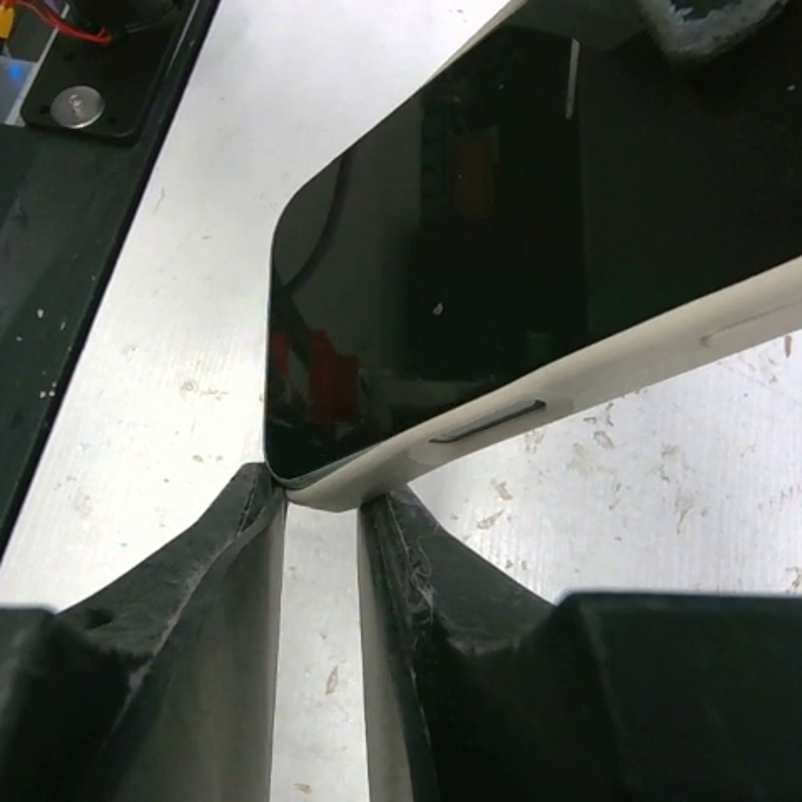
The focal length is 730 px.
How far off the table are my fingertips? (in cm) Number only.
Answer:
18.2
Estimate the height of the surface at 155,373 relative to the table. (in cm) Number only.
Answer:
0.0
